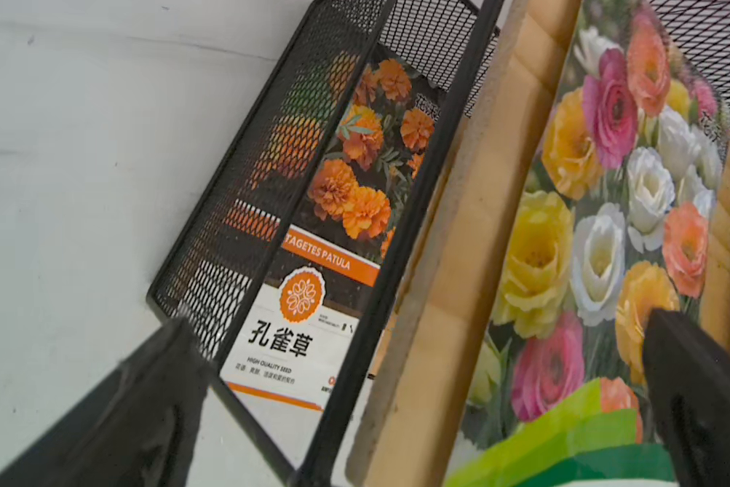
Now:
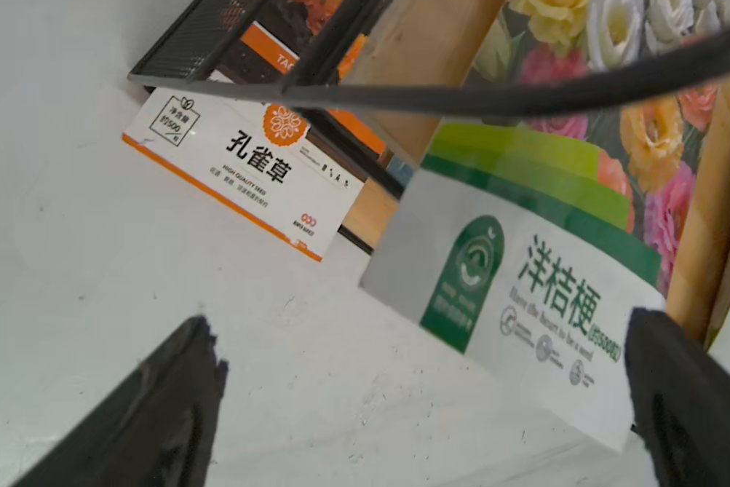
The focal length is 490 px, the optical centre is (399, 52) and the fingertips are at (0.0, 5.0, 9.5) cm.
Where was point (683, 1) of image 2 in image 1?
[661, 181]
